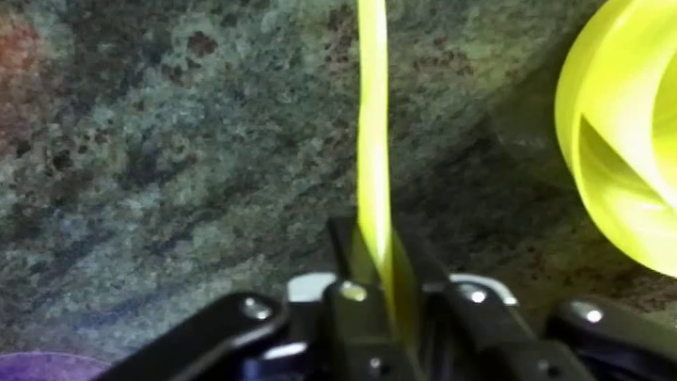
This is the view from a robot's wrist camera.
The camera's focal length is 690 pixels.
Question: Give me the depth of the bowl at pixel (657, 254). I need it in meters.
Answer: 0.270 m

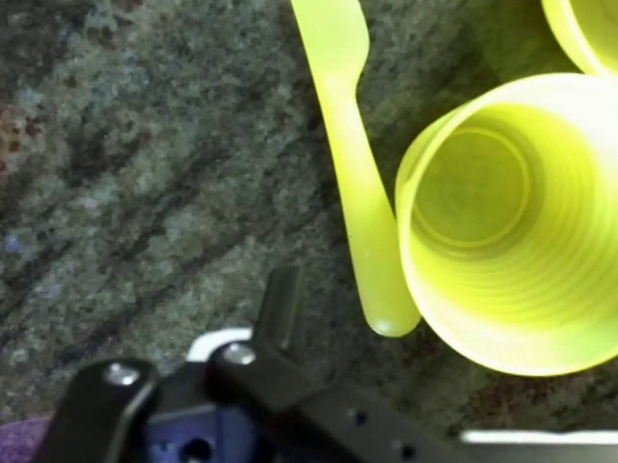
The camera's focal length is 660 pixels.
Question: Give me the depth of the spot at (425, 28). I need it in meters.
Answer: 0.231 m

